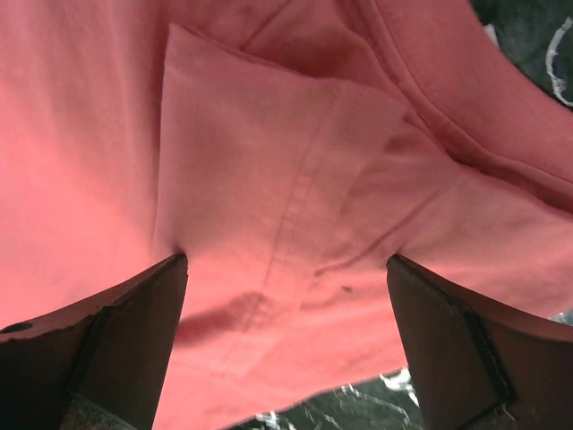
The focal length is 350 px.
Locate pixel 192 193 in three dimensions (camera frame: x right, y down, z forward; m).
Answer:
(-0.039, -0.010, 0.141)

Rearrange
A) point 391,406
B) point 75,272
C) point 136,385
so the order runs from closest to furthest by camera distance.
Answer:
1. point 136,385
2. point 75,272
3. point 391,406

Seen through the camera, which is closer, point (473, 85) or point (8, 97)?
point (473, 85)

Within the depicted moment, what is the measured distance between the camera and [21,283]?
0.688ft

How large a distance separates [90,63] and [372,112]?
103mm

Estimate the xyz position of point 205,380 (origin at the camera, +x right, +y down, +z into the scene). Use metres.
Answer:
(-0.056, 0.107, 0.232)

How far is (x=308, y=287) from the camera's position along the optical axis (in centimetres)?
16.7

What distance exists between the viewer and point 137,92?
0.127 meters

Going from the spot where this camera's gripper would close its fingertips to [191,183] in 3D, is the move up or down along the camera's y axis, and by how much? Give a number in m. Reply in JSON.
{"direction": "up", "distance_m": 0.033}

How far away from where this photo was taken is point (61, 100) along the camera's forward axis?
13.6 cm

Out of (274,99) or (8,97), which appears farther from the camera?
(8,97)

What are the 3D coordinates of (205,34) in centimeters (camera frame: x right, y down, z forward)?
(-2.8, -6.1, 11.4)

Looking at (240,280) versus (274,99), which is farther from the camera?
(240,280)

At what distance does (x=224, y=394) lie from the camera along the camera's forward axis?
245 millimetres

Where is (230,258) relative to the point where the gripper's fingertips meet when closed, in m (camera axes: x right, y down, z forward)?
(-0.025, -0.001, 0.010)

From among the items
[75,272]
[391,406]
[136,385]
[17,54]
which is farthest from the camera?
[391,406]

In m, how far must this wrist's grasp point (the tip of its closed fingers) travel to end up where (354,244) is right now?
0.031

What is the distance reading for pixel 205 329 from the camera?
7.44 inches

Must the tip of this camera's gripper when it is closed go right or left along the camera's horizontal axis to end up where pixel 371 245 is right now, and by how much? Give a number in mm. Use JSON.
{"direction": "right", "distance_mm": 36}

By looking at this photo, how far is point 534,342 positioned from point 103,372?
9.3 centimetres

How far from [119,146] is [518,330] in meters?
0.148

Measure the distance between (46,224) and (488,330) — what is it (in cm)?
20.0

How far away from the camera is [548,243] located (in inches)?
5.42

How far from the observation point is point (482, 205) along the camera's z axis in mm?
133

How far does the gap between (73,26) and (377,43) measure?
0.339 feet

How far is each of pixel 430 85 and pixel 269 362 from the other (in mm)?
175

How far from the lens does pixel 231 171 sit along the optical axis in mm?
135
